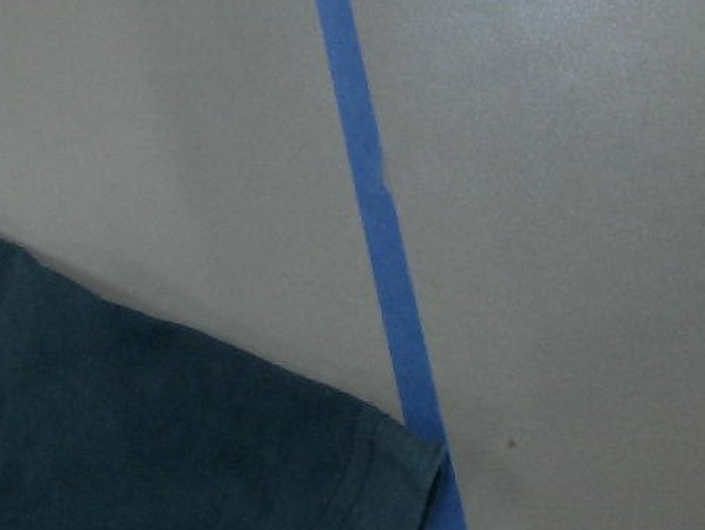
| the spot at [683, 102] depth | 186 mm. |
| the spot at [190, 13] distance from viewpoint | 228 mm. |
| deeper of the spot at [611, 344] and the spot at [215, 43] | The spot at [215, 43]. |
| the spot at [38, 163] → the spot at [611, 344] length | 181 mm. |
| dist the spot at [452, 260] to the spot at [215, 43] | 99 mm. |
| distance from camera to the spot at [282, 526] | 200 mm. |
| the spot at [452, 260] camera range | 199 mm. |
